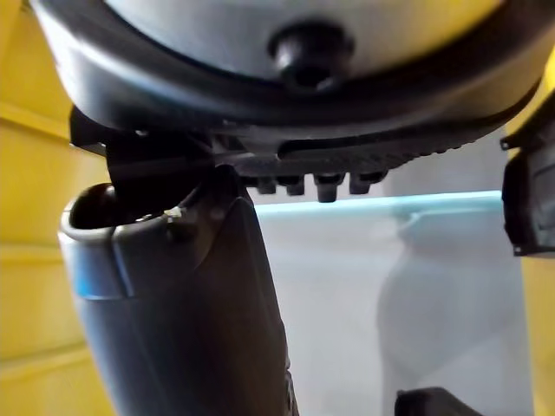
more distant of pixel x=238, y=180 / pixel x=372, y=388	pixel x=372, y=388
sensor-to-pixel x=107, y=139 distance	6.8 centimetres
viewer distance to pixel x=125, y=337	6.3 centimetres
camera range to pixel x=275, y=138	6.4 centimetres
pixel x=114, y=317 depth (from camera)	6.1 centimetres
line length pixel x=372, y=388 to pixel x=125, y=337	14.3 centimetres
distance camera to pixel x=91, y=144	6.7 centimetres
